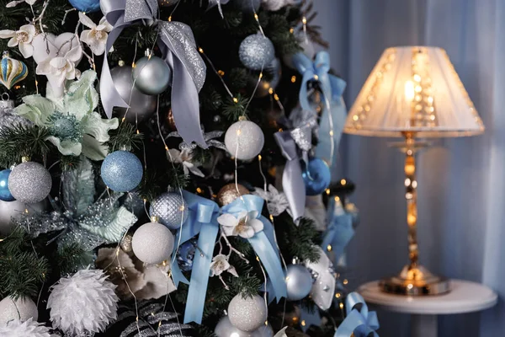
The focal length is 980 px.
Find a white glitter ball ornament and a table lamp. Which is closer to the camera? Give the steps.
White glitter ball ornament: pixel (29, 182), depth ≈ 138.7 cm
Table lamp: pixel (412, 117), depth ≈ 207.6 cm
Comparison: 138.7 < 207.6
Closer: white glitter ball ornament
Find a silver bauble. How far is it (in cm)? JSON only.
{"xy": [137, 97], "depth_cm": 148.7}
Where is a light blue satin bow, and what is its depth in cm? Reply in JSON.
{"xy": [205, 249], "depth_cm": 153.5}
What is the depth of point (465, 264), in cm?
234.2
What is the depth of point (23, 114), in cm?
143.1
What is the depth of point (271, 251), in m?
1.57
